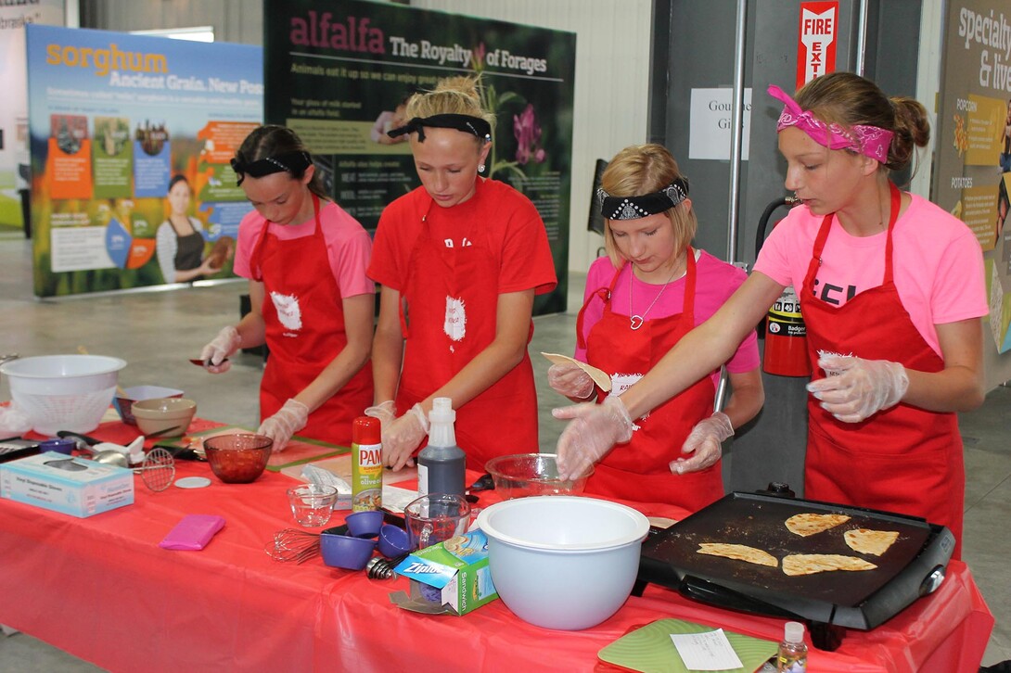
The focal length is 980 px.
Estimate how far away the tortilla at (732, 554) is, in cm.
157.5
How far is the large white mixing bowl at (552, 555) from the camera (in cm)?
142.6
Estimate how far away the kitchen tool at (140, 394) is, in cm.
270.7
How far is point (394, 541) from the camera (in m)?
1.70
